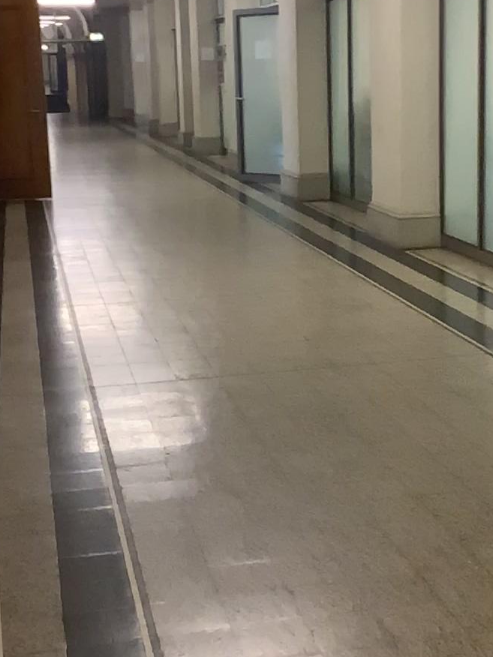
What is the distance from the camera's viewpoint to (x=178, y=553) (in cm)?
374

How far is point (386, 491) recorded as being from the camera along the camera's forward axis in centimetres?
422

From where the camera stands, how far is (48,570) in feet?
12.0

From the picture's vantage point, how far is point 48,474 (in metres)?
4.44

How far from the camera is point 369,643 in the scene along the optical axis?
3.15m
